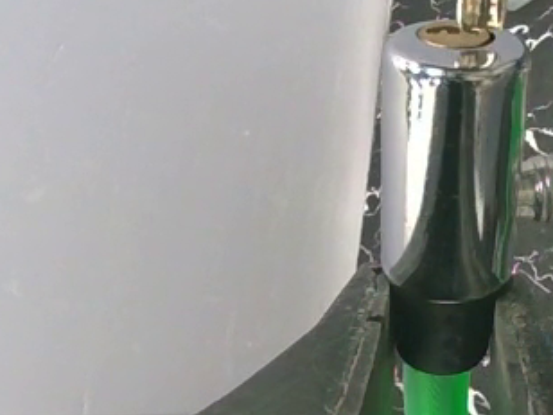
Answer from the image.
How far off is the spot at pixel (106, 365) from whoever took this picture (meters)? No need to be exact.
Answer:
Its depth is about 0.68 m.
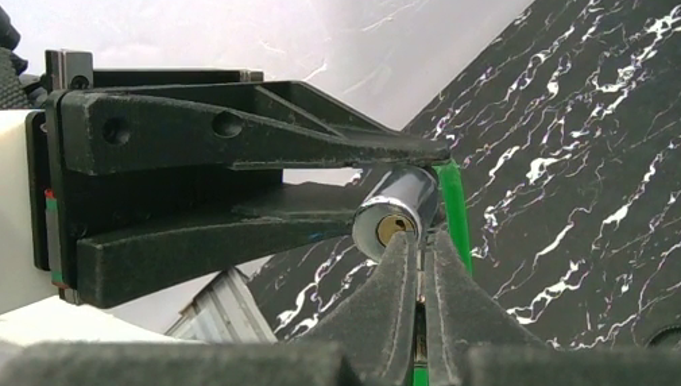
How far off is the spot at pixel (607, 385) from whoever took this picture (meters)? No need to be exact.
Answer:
Its depth is about 0.03 m.
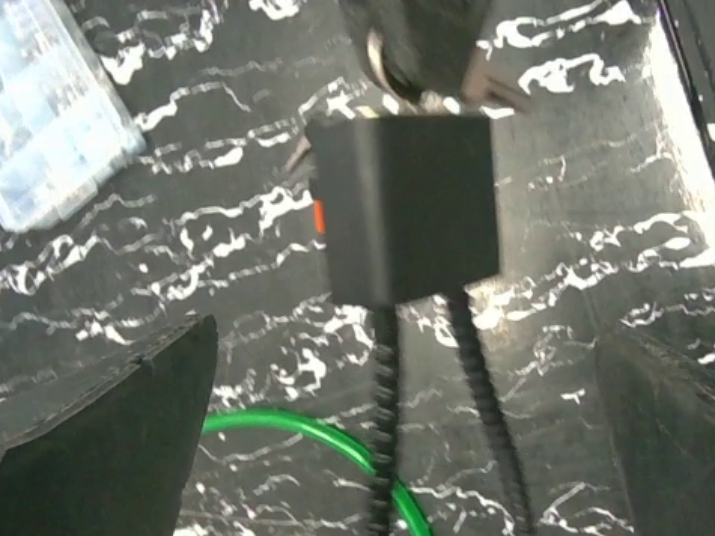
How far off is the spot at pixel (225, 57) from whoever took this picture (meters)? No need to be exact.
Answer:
Its depth is about 0.54 m.
